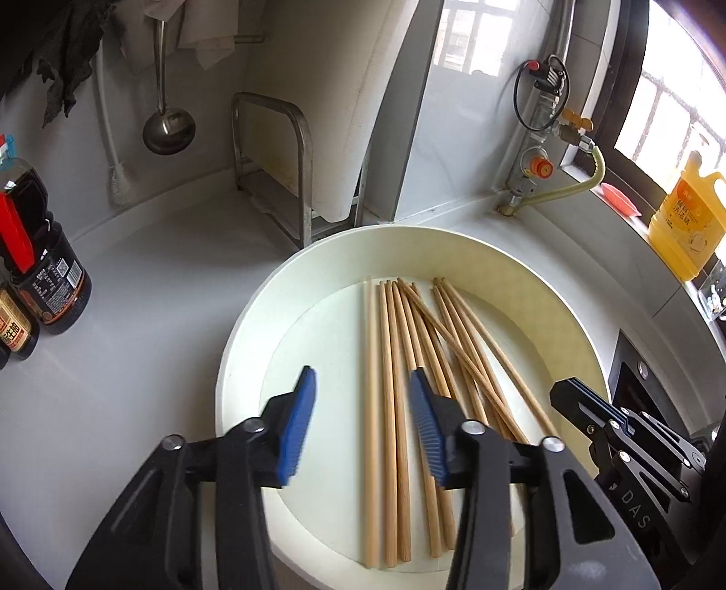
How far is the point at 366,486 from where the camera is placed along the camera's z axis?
0.517 feet

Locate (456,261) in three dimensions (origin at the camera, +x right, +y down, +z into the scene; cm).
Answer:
(9.3, -4.2, 26.3)

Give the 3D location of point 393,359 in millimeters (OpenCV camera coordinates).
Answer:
(24, 45, 218)

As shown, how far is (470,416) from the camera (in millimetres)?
194

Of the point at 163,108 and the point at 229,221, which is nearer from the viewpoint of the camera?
the point at 163,108

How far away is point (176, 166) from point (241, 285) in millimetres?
235

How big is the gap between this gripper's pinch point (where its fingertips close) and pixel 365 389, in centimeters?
7.8

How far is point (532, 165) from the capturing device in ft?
1.111

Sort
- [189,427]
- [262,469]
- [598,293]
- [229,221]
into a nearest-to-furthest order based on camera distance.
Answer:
[262,469] → [189,427] → [229,221] → [598,293]

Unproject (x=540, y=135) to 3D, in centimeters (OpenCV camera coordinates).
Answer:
(28.3, -26.6, 31.6)

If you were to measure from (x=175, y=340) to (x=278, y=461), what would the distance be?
8.85 inches

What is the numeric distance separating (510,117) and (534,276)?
272mm

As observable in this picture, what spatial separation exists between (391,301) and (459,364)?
83 millimetres

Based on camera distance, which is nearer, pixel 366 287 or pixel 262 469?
pixel 262 469

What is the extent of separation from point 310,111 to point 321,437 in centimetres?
26.0

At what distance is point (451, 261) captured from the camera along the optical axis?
0.265 m

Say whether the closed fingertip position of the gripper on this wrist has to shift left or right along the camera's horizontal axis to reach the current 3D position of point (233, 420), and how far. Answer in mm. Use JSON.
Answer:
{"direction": "left", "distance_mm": 70}

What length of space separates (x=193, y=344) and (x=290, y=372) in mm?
110

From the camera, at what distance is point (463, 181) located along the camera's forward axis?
1.160ft

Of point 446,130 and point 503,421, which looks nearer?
point 503,421

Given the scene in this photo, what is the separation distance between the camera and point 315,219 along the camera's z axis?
28.4 cm

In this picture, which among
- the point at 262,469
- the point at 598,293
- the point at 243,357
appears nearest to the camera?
the point at 262,469

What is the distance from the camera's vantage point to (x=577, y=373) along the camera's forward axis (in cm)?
19.5

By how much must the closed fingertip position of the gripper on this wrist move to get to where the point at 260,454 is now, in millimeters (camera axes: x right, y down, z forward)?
(-30, 10, -61)

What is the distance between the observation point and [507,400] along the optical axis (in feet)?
0.684

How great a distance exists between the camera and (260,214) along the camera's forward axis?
0.360 metres

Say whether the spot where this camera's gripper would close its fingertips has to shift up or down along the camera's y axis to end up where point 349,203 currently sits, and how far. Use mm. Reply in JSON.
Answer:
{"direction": "up", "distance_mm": 123}
